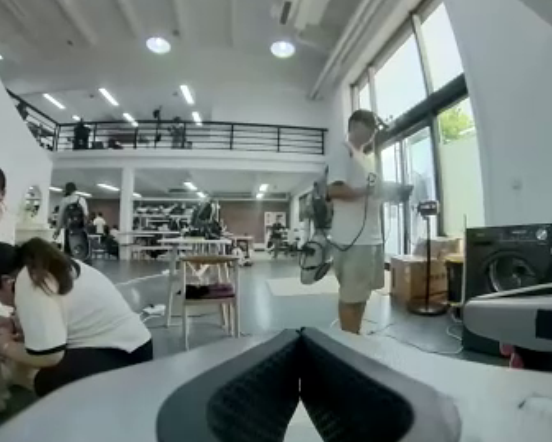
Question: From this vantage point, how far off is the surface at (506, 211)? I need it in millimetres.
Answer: approximately 1721 millimetres

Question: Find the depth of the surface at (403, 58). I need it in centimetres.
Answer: approximately 347.1 centimetres

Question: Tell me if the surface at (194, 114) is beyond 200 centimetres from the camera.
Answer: yep

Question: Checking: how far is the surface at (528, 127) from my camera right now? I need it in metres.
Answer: approximately 1.417 metres

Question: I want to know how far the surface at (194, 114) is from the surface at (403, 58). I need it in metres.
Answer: approximately 4.687 metres

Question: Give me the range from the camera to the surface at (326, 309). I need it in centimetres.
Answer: approximately 243.1 centimetres

